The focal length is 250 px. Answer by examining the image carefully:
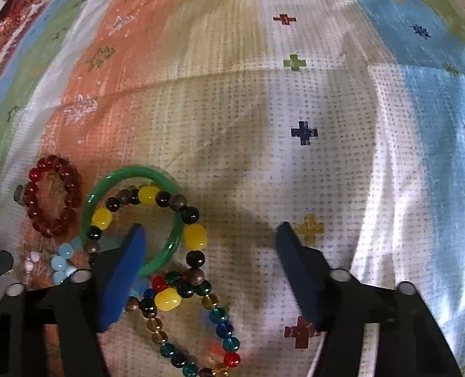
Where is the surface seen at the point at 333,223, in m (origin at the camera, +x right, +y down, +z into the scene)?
(0.055, 0.019, 0.123)

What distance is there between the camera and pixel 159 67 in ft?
0.589

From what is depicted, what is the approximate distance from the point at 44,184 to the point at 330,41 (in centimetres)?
27.1

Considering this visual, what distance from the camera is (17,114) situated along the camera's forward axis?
21.0cm

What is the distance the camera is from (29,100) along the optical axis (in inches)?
8.36

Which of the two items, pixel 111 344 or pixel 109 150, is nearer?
pixel 111 344

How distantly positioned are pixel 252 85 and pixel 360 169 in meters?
0.090

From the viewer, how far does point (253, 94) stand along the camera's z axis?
15.4cm

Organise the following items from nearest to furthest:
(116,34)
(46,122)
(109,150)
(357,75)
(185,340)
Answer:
(185,340)
(357,75)
(109,150)
(46,122)
(116,34)

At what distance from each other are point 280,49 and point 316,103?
2.19 inches

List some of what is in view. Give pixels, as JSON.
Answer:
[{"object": "black-and-yellow bead bracelet", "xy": [148, 195]}, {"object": "glossy green bangle", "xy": [133, 175]}, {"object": "multicoloured bead bracelet", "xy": [199, 330]}]

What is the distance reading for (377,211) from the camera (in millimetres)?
120

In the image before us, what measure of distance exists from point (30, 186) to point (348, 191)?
0.822 ft

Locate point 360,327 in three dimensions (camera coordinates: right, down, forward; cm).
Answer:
(3.7, 4.0, 5.4)

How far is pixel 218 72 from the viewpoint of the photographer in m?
0.165

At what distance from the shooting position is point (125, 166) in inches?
6.20

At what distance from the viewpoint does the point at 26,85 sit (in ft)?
0.745
